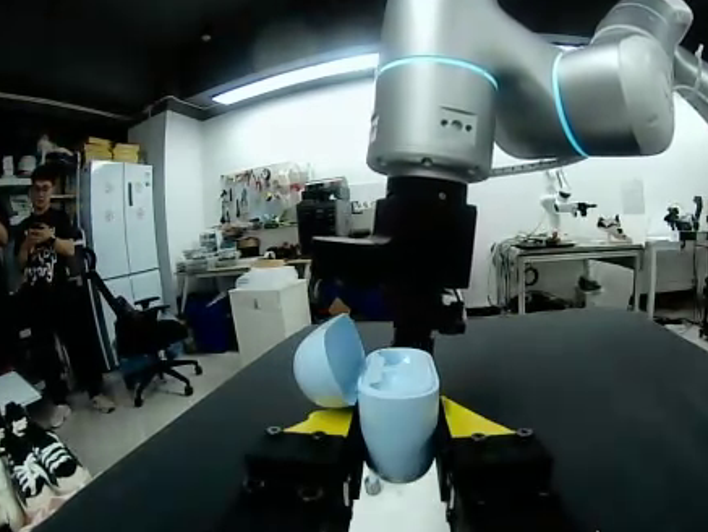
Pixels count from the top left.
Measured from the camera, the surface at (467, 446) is 7.6cm away.
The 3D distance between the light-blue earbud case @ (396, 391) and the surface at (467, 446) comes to 2.6cm.
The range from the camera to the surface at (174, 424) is 33.5cm.
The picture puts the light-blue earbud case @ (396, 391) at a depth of 9.3cm.
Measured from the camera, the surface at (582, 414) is 25.5cm away.
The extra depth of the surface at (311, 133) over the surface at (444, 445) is 320.6cm.
